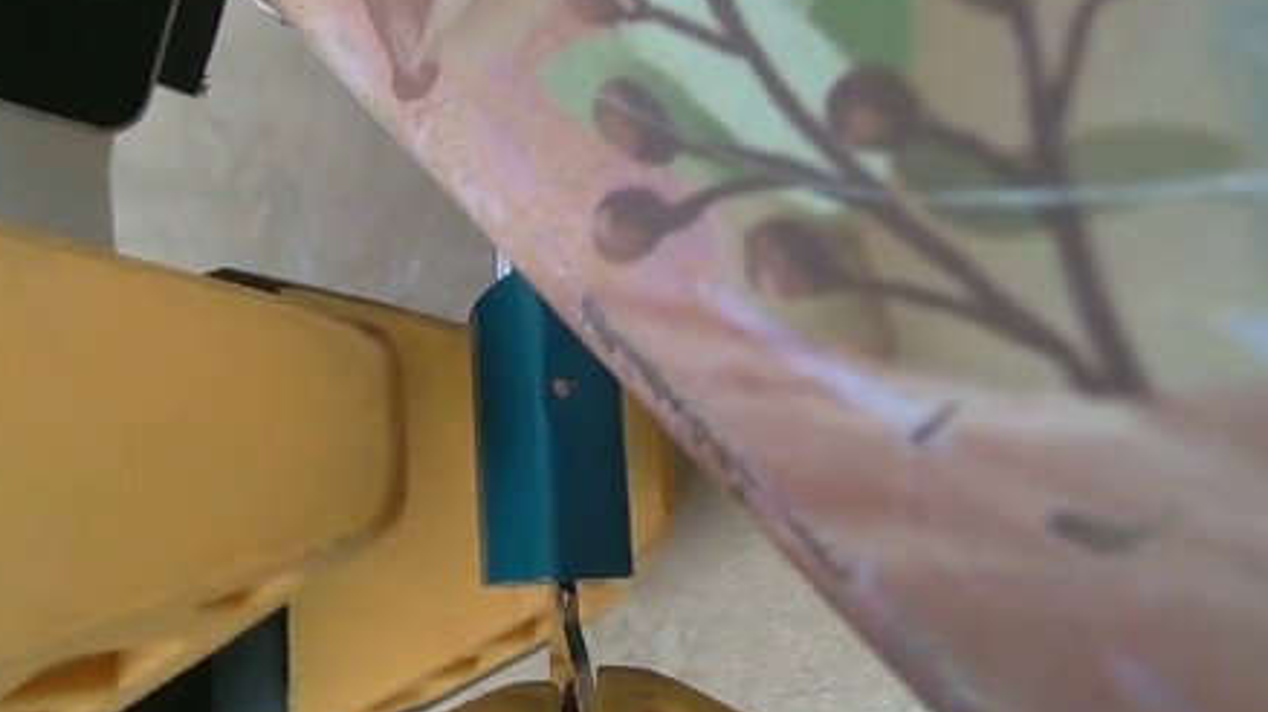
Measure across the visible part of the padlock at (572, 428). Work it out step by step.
True span ~ 1.2 cm
Edge pixels: (477, 432), (628, 426)
Apparent span = sqrt((628 - 477)**2 + (432 - 426)**2) = 151 px
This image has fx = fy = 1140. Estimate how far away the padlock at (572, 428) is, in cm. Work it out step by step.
Depth = focal length * true span / apparent span = 1140 * 1.2 / 151 = 9.1 cm
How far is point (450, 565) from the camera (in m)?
0.129
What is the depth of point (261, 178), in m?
0.295
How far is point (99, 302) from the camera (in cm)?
7.9
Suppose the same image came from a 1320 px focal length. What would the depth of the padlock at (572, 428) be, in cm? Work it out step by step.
Depth = focal length * true span / apparent span = 1320 * 1.2 / 151 = 10.5 cm
